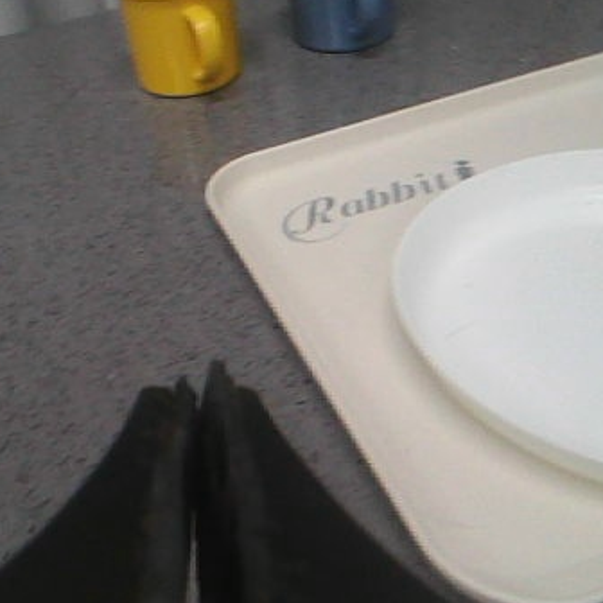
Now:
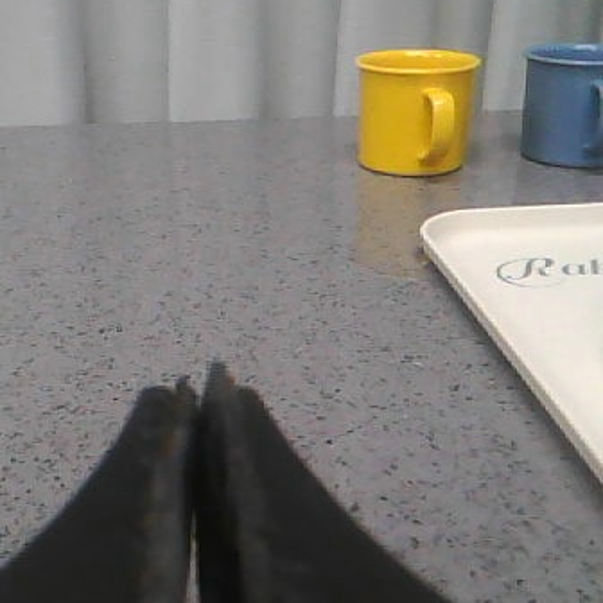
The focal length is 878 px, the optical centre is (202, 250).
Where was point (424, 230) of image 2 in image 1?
[209, 192]
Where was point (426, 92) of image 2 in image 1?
[186, 14]
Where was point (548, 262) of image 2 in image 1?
[329, 203]
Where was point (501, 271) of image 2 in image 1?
[287, 225]
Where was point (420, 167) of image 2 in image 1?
[200, 86]
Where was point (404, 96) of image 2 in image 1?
[167, 20]
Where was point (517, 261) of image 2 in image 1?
[301, 207]
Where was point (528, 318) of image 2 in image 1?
[314, 287]
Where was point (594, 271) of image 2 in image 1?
[371, 206]
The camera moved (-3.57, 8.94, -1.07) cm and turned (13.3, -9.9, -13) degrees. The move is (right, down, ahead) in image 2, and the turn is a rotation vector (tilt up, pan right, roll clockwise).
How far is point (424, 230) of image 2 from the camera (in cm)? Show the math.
Same point in image 1: (209, 192)
Lens distortion: small
Without the rotation = (209, 192) rotated by (-13.3, 9.9, 13) degrees = (353, 418)
Shift in y = 418 - 230 = 188 px
Pixels from centre = 418 - 250 = 168 px
Depth = (focal length · move down - pixels from centre · move ahead) / shift = (878 · 8.94 - 168 · (-1.07)) / 188 = (7849.32 - (-179.76)) / 188 = 8029.08 / 188 = 42.7 cm
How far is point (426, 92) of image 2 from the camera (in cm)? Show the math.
Same point in image 1: (186, 14)
Lens distortion: small
Without the rotation = (186, 14) rotated by (-13.3, 9.9, 13) degrees = (366, 240)
Shift in y = 240 - 92 = 148 px
Pixels from centre = 240 - 250 = -10 px
Depth = (focal length · move down - pixels from centre · move ahead) / shift = (878 · 8.94 - (-10) · (-1.07)) / 148 = (7849.32 - 10.7) / 148 = 7838.62 / 148 = 53.0 cm
